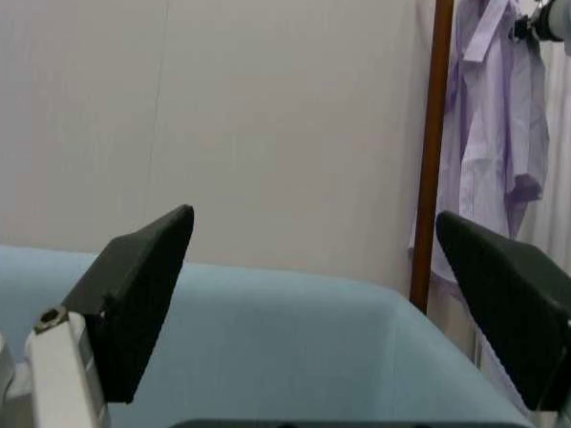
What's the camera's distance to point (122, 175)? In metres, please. 0.581 metres
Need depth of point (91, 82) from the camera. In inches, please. 21.7 inches
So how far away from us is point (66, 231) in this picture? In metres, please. 0.540 metres
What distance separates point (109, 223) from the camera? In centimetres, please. 57.3 centimetres
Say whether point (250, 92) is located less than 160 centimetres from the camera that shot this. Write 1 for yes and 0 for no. 1
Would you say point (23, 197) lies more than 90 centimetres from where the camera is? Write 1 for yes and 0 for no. 0
